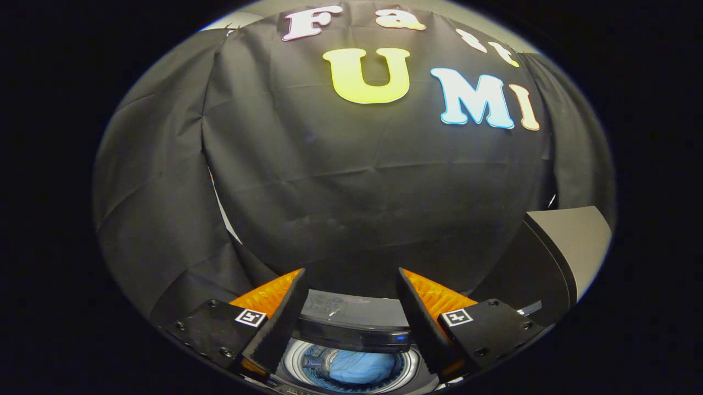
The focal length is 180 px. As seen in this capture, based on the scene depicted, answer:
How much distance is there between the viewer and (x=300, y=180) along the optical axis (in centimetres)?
59.6

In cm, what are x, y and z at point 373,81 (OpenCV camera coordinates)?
(5.9, -48.6, 48.6)

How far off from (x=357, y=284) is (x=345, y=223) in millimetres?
427

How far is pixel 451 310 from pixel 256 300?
11.8 cm

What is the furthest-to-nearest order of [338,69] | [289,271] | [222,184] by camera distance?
[289,271] > [222,184] > [338,69]

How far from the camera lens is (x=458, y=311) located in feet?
0.203

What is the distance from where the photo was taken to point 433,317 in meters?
0.068

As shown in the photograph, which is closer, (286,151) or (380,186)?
(286,151)

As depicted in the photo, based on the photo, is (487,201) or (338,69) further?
(487,201)

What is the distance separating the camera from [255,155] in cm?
51.6

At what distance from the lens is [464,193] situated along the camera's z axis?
640 millimetres

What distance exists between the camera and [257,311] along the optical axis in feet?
0.219

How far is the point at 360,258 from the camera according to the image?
0.753 metres

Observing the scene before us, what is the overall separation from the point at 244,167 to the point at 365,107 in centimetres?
48.6

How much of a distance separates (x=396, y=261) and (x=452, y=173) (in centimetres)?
51.3

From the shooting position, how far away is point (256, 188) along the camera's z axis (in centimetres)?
56.1

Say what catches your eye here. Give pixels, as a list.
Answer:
- blue clothes [360,366]
- lid [554,258]
- washing machine [351,328]

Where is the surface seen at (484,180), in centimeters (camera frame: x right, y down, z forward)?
(54.7, -10.0, 60.5)
